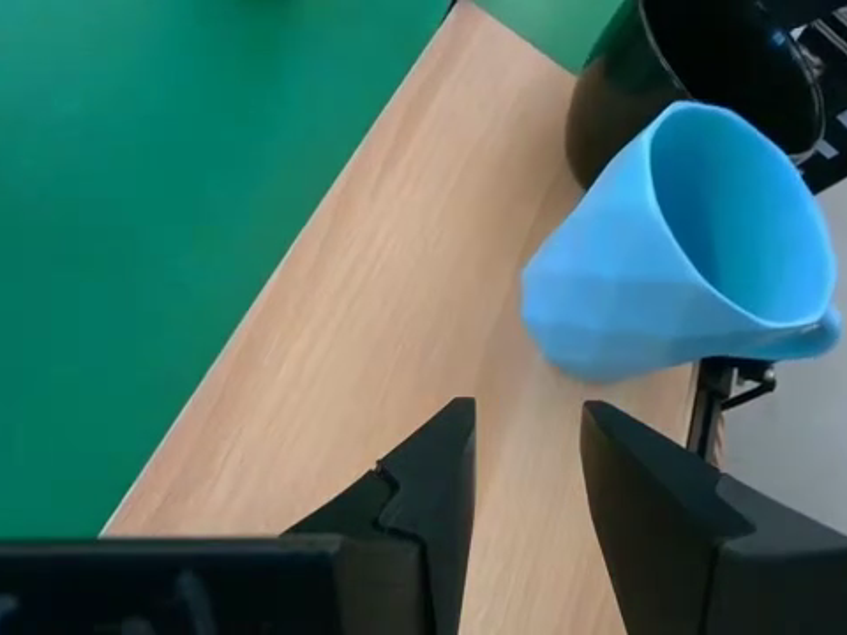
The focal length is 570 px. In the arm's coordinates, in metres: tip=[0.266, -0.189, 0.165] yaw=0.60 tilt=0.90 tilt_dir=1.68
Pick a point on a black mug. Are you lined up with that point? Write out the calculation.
Black mug: at (708, 52)
Going straight down, the gripper lands at: (308, 500)
Error right in the image: about 0.148 m
Error up in the image: about 0.223 m
Image right, in the arm's axes = (cos(yaw), sin(yaw)) = (cos(0.60), sin(0.60)) = (0.825, 0.565)
Image up, in the arm's axes = (-sin(yaw), cos(yaw)) = (-0.565, 0.825)
Move = error right * image right + error up * image up = 0.148 * (0.825, 0.565) + 0.223 * (-0.565, 0.825) = (-0.004, 0.268) m
Target = tip + move = (0.266, -0.189) + (-0.004, 0.268) = (0.262, 0.079) m
Distance to move = sqrt((-0.004)^2 + 0.268^2) = 0.268 m
Lined up (within 0.02 m)? 0.268 >= 0.02, so no
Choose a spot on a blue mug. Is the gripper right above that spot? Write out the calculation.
Blue mug: at (680, 274)
Going straight down, the gripper lands at: (308, 500)
Error right in the image: about 0.069 m
Error up in the image: about 0.058 m
Image right, in the arm's axes = (cos(yaw), sin(yaw)) = (cos(0.60), sin(0.60)) = (0.825, 0.565)
Image up, in the arm's axes = (-sin(yaw), cos(yaw)) = (-0.565, 0.825)
Move = error right * image right + error up * image up = 0.069 * (0.825, 0.565) + 0.058 * (-0.565, 0.825) = (0.024, 0.087) m
Target = tip + move = (0.266, -0.189) + (0.024, 0.087) = (0.290, -0.102) m
Distance to move = sqrt(0.024^2 + 0.087^2) = 0.090 m
Lined up (within 0.02 m)? 0.090 >= 0.02, so no
